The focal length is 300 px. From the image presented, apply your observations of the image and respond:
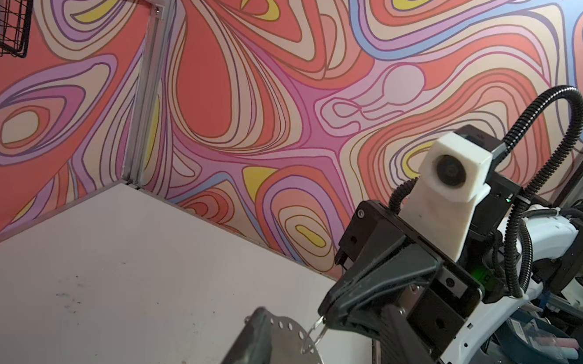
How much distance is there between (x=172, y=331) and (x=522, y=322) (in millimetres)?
888

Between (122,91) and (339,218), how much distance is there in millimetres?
599

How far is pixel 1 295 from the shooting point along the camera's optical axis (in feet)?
1.69

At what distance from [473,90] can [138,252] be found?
0.78m

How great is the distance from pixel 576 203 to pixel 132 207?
1.01 metres

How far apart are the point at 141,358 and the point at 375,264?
1.506ft

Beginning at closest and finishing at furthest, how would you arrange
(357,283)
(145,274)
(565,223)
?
(357,283) < (565,223) < (145,274)

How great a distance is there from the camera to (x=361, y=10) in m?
0.59

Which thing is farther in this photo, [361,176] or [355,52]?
[361,176]

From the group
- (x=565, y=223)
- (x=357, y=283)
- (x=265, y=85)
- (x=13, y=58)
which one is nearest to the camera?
(x=357, y=283)

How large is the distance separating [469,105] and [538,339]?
620mm

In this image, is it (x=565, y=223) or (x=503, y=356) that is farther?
(x=503, y=356)

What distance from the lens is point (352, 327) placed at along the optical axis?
0.18 metres

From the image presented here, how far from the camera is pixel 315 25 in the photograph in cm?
62.9

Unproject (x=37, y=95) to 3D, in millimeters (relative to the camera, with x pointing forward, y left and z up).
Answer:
(568, 445, 146)

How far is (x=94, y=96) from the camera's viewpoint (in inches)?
26.60

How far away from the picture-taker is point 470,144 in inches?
6.90

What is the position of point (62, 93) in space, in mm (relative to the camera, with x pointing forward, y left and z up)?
(607, 432, 162)

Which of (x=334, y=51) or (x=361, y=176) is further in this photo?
(x=361, y=176)

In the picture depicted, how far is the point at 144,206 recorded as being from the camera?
2.555 feet

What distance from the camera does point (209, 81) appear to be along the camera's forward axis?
74.4cm

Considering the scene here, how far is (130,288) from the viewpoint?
1.923 feet

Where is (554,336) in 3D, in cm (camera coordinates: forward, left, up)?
(75.8, -71.6, -39.4)
